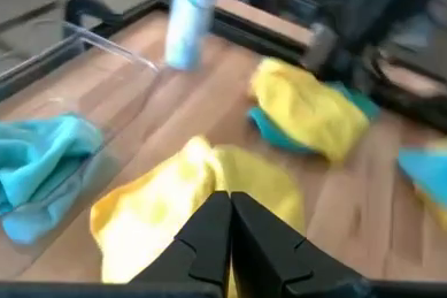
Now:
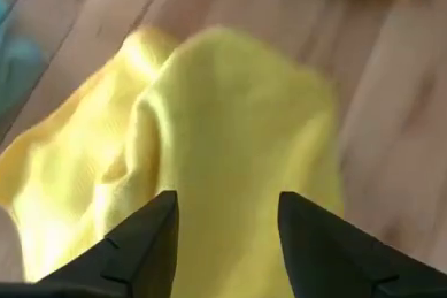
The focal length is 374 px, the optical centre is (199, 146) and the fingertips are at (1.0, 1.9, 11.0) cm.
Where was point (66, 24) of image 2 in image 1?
[134, 151]
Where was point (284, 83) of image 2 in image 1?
[271, 179]
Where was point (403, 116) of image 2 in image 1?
[347, 230]
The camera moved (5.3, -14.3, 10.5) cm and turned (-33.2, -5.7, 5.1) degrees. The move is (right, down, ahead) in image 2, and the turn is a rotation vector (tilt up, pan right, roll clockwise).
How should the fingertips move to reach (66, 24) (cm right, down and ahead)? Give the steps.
In image 1: (134, 151)
Lens distortion: small
With the camera's turn undone = (134, 151) rotated by (33.2, 5.7, -5.1) degrees = (155, -84)
Disparity in y = -84 − 24 = -108 px
Pixels from centre = -84 − 146 = -230 px
Depth = (focal length × move down − pixels from centre × move ahead) ÷ disparity = (374 × (-14.3) − (-230) × 10.5) ÷ (-108) = (-5348.2 − (-2415)) ÷ (-108) = -2933.2 ÷ (-108) = 27.2 cm
Right of the camera = (x − centre x) × depth ÷ focal length = (66 − 199) × 27.2 ÷ 374 = -9.7 cm
Down from the camera = (y − centre y) × depth ÷ focal length = (24 − 146) × 27.2 ÷ 374 = -8.9 cm
From the fingertips = (right, down, depth) − fingertips = (-9.7, -8.9, 27.2) − (1.0, 1.9, 11.0) = (-10.7, -10.8, 16.2) cm
If I closed now, would that point be between the fingertips? no
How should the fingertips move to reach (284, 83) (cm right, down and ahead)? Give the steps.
In image 1: (271, 179)
Lens distortion: small
With the camera's turn undone = (271, 179) rotated by (33.2, 5.7, -5.1) degrees = (317, -67)
Disparity in y = -67 − 83 = -150 px
Pixels from centre = -67 − 146 = -213 px
Depth = (focal length × move down − pixels from centre × move ahead) ÷ disparity = (374 × (-14.3) − (-213) × 10.5) ÷ (-150) = (-5348.2 − (-2236.5)) ÷ (-150) = -3111.7 ÷ (-150) = 20.7 cm
Right of the camera = (x − centre x) × depth ÷ focal length = (284 − 199) × 20.7 ÷ 374 = 4.7 cm
Down from the camera = (y − centre y) × depth ÷ focal length = (83 − 146) × 20.7 ÷ 374 = -3.5 cm
From the fingertips = (right, down, depth) − fingertips = (4.7, -3.5, 20.7) − (1.0, 1.9, 11.0) = (3.7, -5.4, 9.7) cm
If I closed now, would that point be between the fingertips? no
